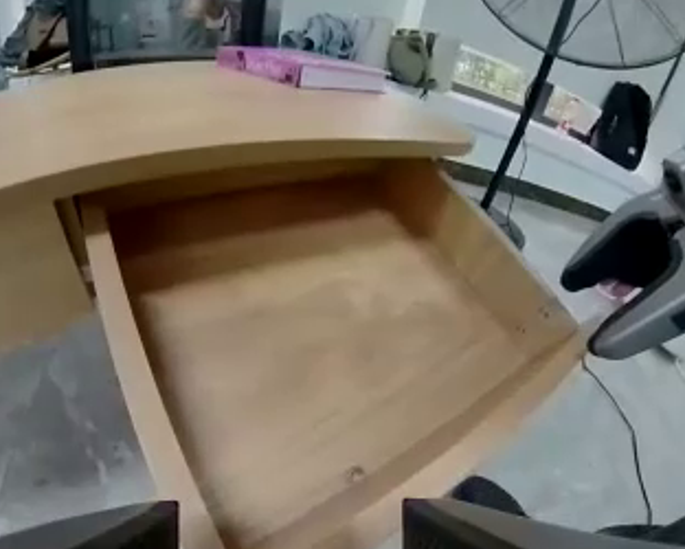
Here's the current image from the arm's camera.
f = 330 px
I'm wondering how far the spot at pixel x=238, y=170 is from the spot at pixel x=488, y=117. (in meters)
Somewhere around 1.570 meters.
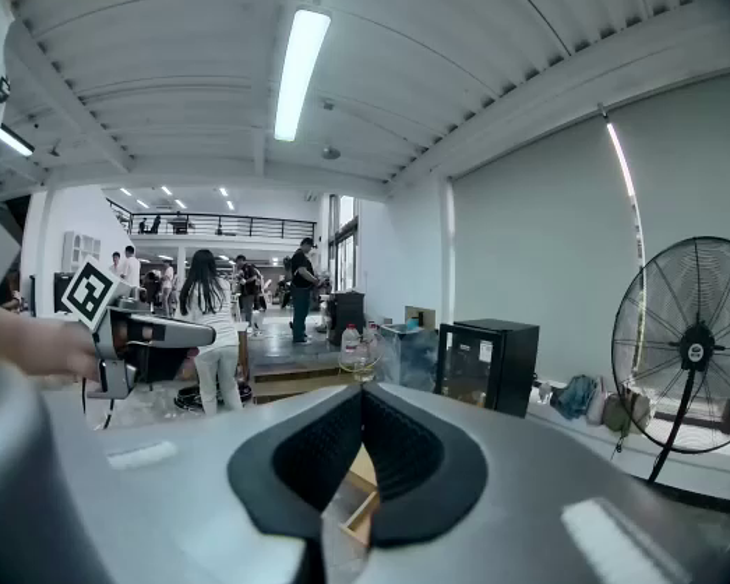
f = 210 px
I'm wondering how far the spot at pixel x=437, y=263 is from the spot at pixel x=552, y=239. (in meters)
Somewhere around 1.193 meters.
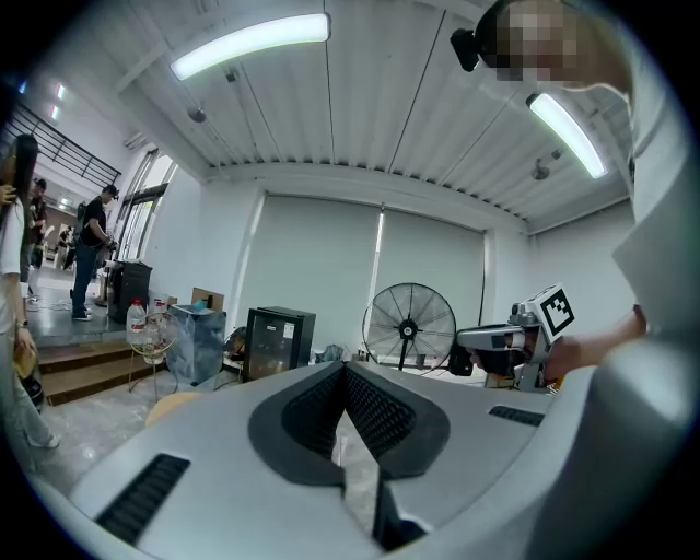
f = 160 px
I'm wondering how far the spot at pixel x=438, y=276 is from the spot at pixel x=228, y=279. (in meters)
Somewhere around 2.797 meters.
